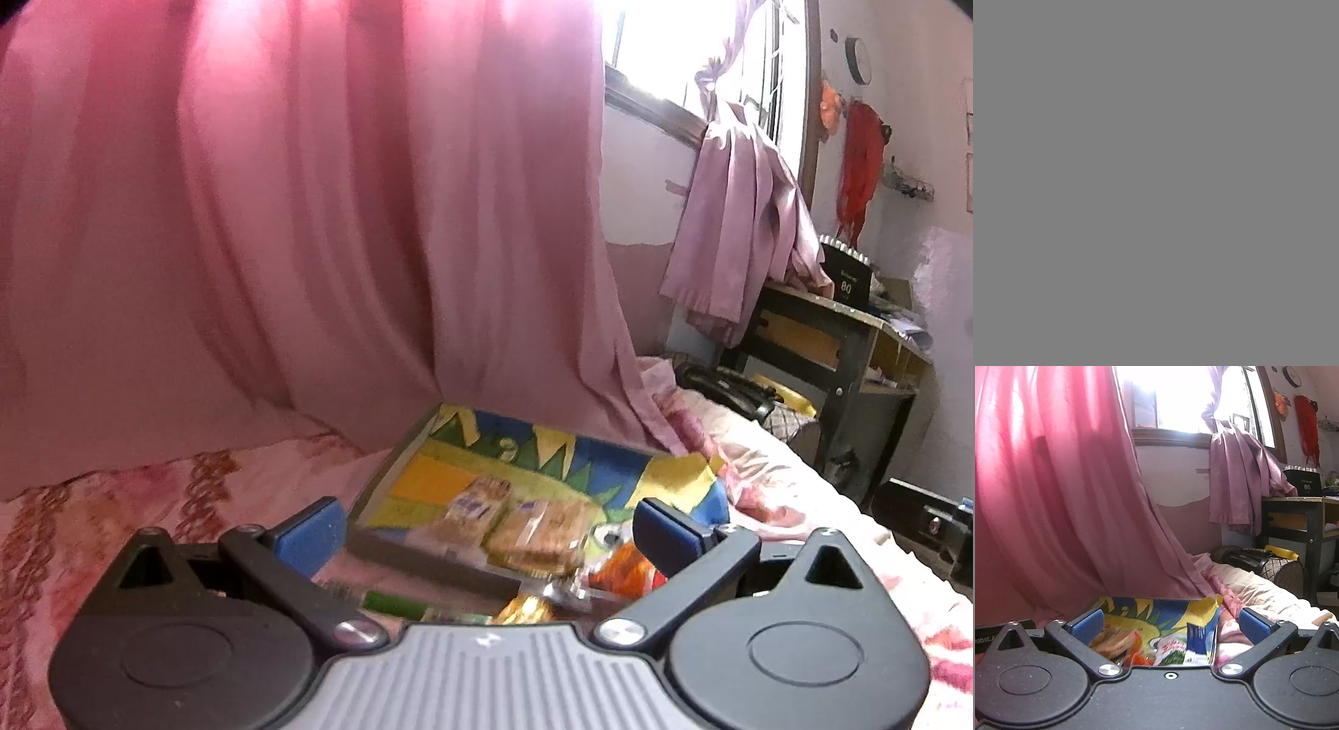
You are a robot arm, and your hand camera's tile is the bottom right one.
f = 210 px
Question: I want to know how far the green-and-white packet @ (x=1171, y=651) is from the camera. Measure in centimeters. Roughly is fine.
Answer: Around 33 cm.

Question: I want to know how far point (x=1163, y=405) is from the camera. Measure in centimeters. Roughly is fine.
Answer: Around 78 cm.

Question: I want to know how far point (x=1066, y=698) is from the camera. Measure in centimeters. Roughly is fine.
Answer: Around 4 cm.

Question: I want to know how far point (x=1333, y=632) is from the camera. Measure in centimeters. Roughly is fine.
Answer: Around 6 cm.

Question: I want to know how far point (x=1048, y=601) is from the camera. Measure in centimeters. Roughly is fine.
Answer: Around 60 cm.

